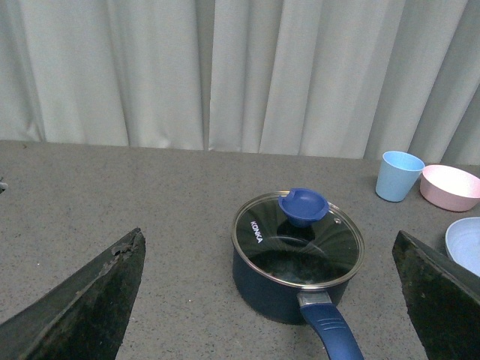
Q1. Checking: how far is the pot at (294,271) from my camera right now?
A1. 13.0 inches

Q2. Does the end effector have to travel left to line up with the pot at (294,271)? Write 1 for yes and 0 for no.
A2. 0

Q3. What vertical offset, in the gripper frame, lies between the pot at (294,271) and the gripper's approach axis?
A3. down: 7.2 inches

